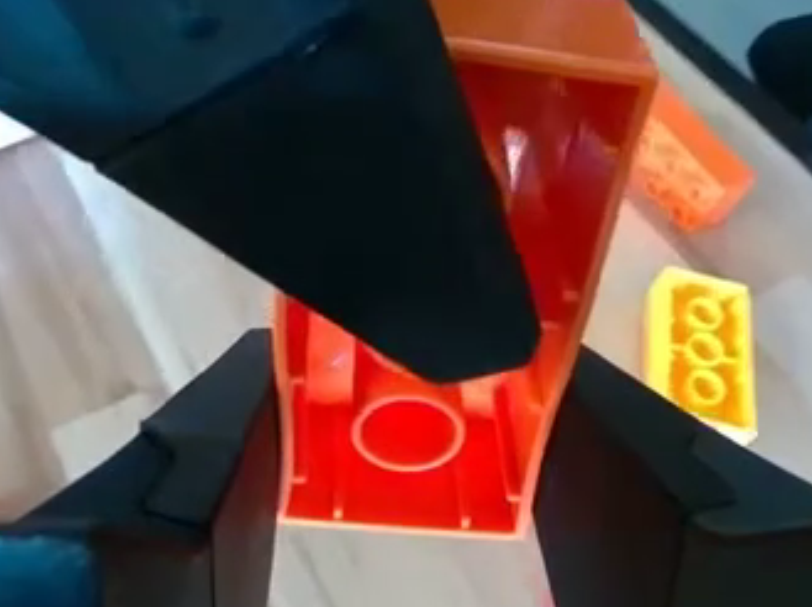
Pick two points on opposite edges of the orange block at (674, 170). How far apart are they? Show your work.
Actual size ≈ 3.7 cm
Opposite edges: (650, 195), (711, 133)
Apparent size = √((711 - 650)² + (195 - 133)²) = 87 px
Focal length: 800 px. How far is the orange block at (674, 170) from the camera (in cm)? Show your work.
Depth = focal length × actual size / apparent size = 800 × 3.7 / 87 = 34.0 cm
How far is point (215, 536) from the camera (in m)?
0.06
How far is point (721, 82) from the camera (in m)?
0.42
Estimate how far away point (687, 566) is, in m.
0.06
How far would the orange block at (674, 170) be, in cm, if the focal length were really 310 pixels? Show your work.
Depth = focal length × actual size / apparent size = 310 × 3.7 / 87 = 13.2 cm
